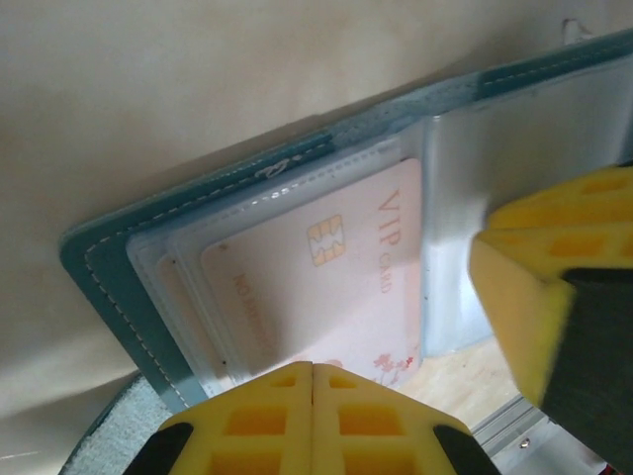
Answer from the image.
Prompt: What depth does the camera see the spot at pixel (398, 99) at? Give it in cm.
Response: Somewhere near 9.2 centimeters.

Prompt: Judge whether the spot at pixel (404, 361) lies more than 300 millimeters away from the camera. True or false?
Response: False

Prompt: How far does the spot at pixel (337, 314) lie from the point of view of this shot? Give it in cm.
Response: Roughly 10.5 centimeters.

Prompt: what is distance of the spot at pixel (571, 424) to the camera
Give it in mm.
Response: The spot at pixel (571, 424) sits about 84 millimeters away.

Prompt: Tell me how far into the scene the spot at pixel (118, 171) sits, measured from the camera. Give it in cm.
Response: Roughly 7.1 centimeters from the viewpoint.

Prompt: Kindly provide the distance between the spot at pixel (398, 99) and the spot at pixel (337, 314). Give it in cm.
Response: About 5.7 centimeters apart.

